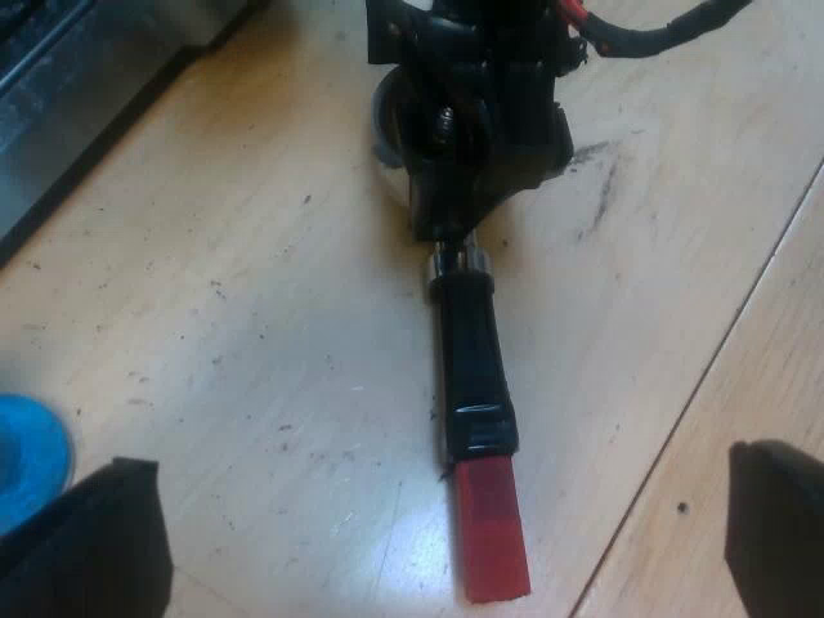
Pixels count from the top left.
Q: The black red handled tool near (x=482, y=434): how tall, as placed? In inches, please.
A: 1.2 inches
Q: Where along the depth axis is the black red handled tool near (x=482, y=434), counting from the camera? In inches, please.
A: 10.7 inches
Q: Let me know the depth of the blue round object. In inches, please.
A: 10.7 inches
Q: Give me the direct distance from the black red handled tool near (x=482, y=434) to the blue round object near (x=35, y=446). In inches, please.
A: 6.1 inches
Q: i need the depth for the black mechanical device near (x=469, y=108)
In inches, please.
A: 8.5 inches
